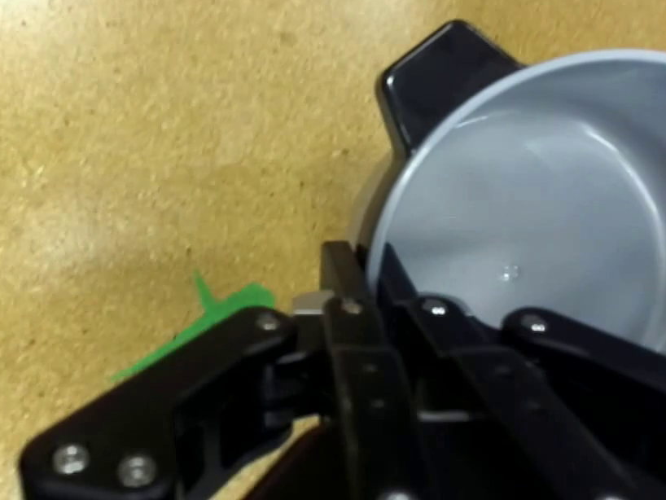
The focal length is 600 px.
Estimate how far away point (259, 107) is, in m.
0.285
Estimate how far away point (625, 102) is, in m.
0.166
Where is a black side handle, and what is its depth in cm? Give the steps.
Location: (454, 63)
Edge pixels: (385, 122), (489, 41)
Apparent size = √((489 − 385)² + (122 − 41)²) = 132 px
Actual size ≈ 3.6 cm
Depth = focal length × actual size ÷ apparent size = 600 × 3.6 ÷ 132 = 16.4 cm
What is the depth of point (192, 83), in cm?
27.8
